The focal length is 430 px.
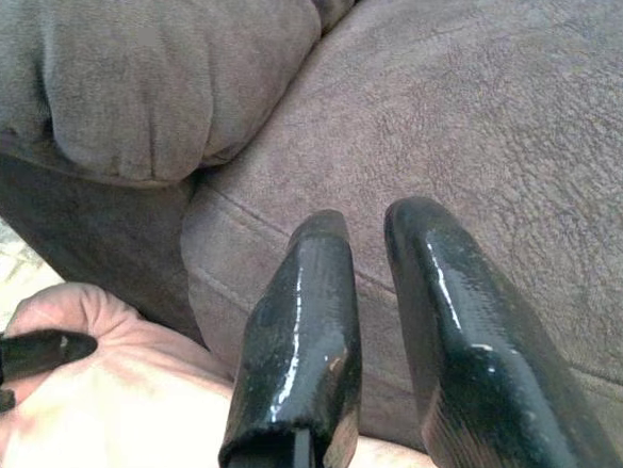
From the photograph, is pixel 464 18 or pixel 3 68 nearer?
pixel 3 68

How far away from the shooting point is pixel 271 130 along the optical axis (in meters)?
0.20

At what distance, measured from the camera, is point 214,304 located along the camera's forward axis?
212mm

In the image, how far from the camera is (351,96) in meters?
0.20

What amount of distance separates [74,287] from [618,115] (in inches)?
13.62

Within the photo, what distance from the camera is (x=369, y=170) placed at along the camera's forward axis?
176 mm

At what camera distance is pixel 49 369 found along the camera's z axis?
27.8 cm

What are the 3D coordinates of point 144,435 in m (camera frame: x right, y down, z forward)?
(-0.100, 0.120, 0.254)

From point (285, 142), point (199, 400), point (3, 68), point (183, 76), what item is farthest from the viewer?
point (199, 400)

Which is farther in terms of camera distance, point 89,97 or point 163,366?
point 163,366

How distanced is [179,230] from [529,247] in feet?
0.55

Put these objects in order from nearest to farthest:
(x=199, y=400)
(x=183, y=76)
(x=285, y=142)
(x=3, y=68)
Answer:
(x=3, y=68) → (x=183, y=76) → (x=285, y=142) → (x=199, y=400)

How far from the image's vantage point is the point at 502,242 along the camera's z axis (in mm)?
153

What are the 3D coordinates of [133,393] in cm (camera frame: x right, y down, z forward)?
(-11.4, 10.2, 27.4)

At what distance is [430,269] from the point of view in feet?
0.22

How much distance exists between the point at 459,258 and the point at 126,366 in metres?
0.28

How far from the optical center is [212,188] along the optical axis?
7.97 inches

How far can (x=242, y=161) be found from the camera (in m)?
0.20

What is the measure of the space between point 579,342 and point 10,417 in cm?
31.9

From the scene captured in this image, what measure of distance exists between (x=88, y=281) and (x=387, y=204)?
26.5 cm

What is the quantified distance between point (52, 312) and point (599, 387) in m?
0.32

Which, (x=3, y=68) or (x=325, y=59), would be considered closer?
(x=3, y=68)

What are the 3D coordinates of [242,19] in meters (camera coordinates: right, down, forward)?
(-0.029, -0.088, 0.173)
